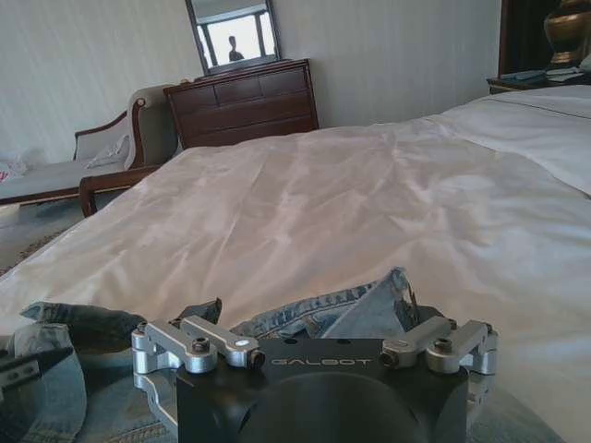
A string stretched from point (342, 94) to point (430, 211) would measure 2.83 m.
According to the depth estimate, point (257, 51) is 3.08 m from the camera.
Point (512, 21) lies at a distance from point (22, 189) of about 4.18 m.
